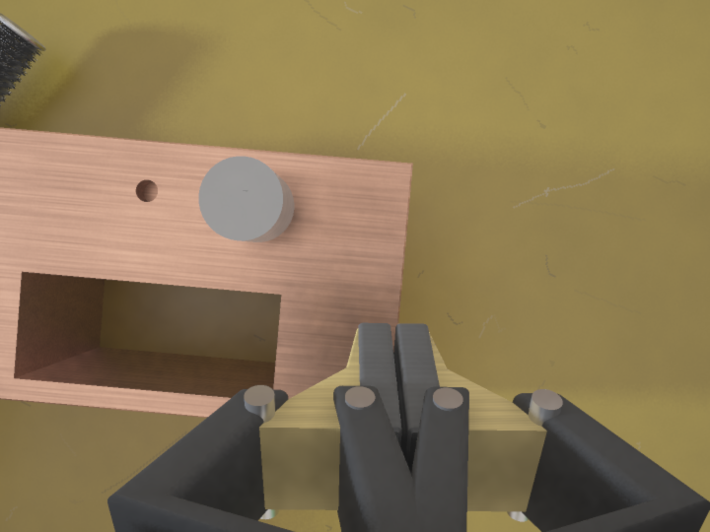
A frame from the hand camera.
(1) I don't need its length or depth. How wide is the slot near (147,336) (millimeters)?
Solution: 33 millimeters
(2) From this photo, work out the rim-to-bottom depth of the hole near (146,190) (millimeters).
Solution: 7 millimeters
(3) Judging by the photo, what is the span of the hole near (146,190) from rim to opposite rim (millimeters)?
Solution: 7 millimeters
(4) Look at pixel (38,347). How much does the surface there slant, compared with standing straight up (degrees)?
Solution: 0°
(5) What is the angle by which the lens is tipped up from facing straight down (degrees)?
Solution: 2°
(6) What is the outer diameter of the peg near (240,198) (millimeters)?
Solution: 22 millimeters
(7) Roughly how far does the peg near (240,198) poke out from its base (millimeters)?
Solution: 26 millimeters
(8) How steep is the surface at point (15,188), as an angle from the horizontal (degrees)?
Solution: 0°
